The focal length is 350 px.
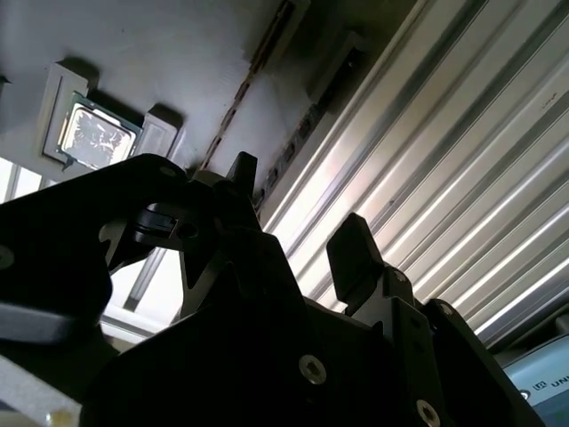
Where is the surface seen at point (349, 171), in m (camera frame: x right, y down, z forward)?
(0.040, -0.025, 0.214)

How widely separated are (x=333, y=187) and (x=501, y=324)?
0.636 feet

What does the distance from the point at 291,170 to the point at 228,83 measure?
59 millimetres

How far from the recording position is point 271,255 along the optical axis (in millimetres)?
90

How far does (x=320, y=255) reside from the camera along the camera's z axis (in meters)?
0.248

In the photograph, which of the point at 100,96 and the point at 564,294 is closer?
the point at 100,96

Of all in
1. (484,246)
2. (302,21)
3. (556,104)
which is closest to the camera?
(302,21)

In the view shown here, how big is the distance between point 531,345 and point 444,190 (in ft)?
0.596

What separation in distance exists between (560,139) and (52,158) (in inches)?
11.46

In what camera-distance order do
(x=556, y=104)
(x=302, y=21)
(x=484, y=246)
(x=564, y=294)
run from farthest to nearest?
(x=564, y=294) → (x=484, y=246) → (x=556, y=104) → (x=302, y=21)

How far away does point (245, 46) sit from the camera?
6.84 inches

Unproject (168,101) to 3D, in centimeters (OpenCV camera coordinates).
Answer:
(-6.1, -5.9, 18.7)

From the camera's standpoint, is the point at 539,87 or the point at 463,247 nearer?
the point at 539,87

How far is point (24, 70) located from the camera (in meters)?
0.178

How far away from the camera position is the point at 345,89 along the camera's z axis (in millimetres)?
168

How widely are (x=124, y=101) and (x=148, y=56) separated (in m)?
0.028

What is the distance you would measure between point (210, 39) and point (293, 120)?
0.058m

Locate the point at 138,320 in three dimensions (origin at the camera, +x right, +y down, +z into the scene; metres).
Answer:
(-0.117, 0.087, 0.283)

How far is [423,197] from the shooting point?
0.224m

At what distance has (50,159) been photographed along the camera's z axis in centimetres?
19.2

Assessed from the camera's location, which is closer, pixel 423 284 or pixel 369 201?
pixel 369 201

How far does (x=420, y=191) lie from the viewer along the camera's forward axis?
222 mm

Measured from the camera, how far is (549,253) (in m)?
0.248
